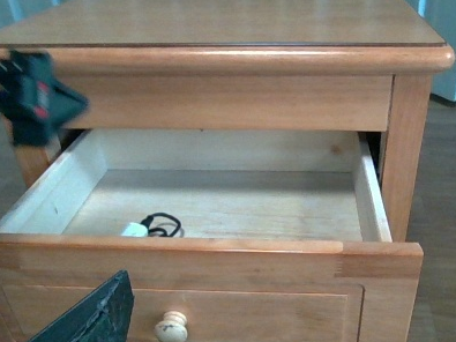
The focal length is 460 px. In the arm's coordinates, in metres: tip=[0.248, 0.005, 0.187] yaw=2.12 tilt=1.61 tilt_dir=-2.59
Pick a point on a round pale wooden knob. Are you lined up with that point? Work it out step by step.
Round pale wooden knob: pixel (172, 328)
Spot straight below the gripper: below the image
Offset right in the image ≈ -0.092 m
Offset up in the image ≈ 0.171 m
Image right, in the arm's axes = (cos(yaw), sin(yaw)) = (cos(2.12), sin(2.12)) = (-0.522, 0.853)
Image up, in the arm's axes = (-sin(yaw), cos(yaw)) = (-0.853, -0.522)
Move = offset right · image right + offset up · image up = -0.092 · (-0.522, 0.853) + 0.171 · (-0.853, -0.522) = (-0.098, -0.168) m
Goal = tip + move = (0.248, 0.005) + (-0.098, -0.168) = (0.150, -0.163) m
Length of the move = √((-0.098)² + (-0.168)²) = 0.194 m
Lined up (within 0.02 m)? 0.194 ≥ 0.02, so no
